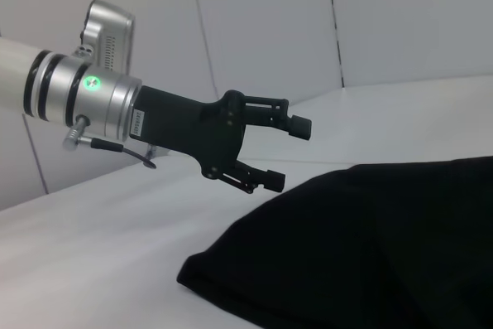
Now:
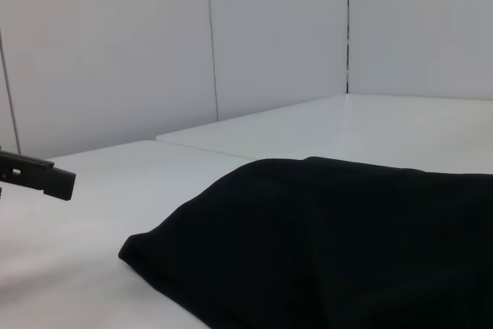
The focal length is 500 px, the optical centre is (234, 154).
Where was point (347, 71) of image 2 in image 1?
[340, 66]
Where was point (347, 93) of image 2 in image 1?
[343, 86]
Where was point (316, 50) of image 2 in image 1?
[307, 51]
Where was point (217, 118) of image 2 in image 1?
hidden
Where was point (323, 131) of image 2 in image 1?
[324, 125]
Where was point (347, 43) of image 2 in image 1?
[337, 39]
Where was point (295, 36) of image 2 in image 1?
[286, 39]
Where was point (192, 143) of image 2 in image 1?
hidden
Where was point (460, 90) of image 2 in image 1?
[449, 70]
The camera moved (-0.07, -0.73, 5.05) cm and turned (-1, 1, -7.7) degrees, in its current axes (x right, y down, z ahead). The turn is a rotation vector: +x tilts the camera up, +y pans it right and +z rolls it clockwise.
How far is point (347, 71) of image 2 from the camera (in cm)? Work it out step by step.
In image 1: (340, 66)
Lens distortion: small
With the camera's turn undone = (340, 66) rotated by (1, -1, 7.7) degrees = (343, 72)
Disparity in x = 343 - 347 = -4 px, too small to triangulate
Depth ≈ 125.6 cm
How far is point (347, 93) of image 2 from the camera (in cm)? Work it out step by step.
In image 1: (343, 86)
Lens distortion: small
With the camera's turn undone = (343, 86) rotated by (1, -1, 7.7) degrees = (343, 92)
Disparity in x = 343 - 347 = -4 px, too small to triangulate
Depth ≈ 127.2 cm
